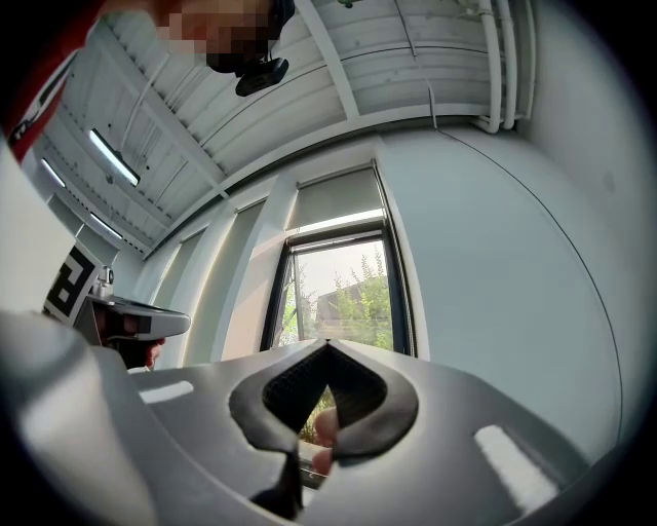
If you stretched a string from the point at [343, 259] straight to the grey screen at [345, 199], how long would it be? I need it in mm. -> ~446 millimeters
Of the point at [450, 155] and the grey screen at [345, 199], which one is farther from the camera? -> The grey screen at [345, 199]
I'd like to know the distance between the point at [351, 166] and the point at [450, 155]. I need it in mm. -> ~806 millimeters
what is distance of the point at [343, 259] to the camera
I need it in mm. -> ~1089 millimeters
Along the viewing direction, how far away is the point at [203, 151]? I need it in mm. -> ~1352 millimeters
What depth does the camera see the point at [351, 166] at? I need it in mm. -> ~1263 millimeters
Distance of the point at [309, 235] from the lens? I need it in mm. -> ~1082 millimeters
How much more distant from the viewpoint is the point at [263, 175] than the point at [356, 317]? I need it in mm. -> ~553 millimeters
